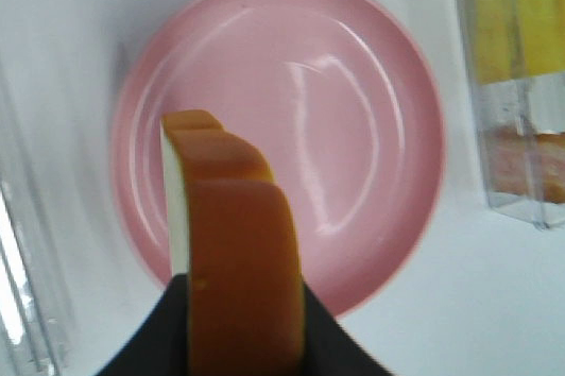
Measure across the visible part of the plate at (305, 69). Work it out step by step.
Actual span ~ 20.2 cm
Opposite edges: (118, 106), (442, 167)
Span in pixels = sqrt((442 - 118)**2 + (167 - 106)**2) = 330 px
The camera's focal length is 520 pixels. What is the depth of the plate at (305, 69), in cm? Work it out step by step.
Distance = focal length * actual span / span in pixels = 520 * 20.2 / 330 = 31.8 cm
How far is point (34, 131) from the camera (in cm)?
29.0
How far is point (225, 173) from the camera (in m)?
0.104
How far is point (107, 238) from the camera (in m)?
0.306
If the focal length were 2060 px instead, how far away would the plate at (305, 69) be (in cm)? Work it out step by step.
Distance = focal length * actual span / span in pixels = 2060 * 20.2 / 330 = 126.1 cm
